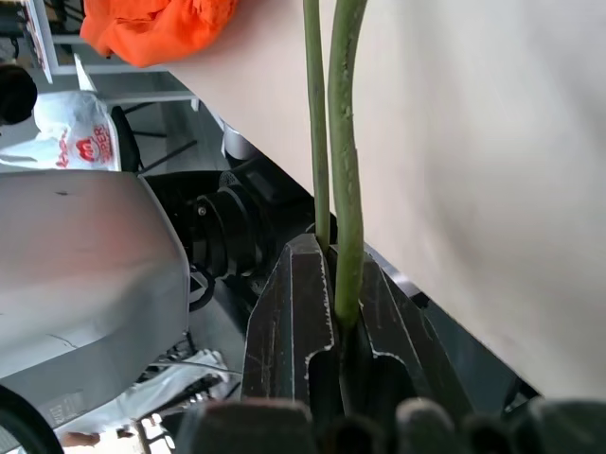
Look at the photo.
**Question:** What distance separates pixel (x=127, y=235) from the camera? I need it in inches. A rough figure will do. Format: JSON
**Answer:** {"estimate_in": 11}

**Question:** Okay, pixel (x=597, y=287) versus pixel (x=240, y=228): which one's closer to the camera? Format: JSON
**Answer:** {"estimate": "pixel (x=597, y=287)"}

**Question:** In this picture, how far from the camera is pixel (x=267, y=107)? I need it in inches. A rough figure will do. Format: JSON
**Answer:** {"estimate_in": 7}

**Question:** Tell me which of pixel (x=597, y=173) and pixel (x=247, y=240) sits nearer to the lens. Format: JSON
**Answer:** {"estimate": "pixel (x=597, y=173)"}

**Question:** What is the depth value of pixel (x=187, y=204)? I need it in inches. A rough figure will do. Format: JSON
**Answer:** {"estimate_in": 14}

